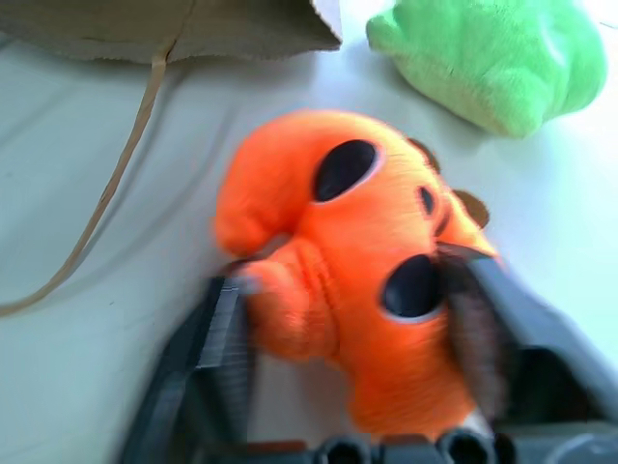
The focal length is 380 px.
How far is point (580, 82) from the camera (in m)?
0.15
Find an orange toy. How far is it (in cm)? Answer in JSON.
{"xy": [362, 255], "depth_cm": 8.6}
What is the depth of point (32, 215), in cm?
11.6
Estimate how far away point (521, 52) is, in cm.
13.9
